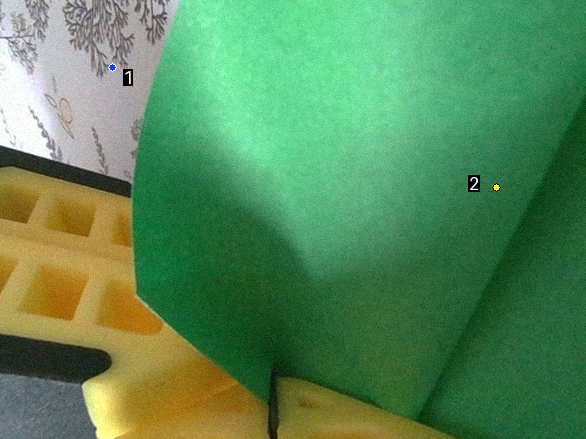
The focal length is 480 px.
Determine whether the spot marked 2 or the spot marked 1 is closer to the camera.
the spot marked 2
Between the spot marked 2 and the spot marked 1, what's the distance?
~0.09 metres
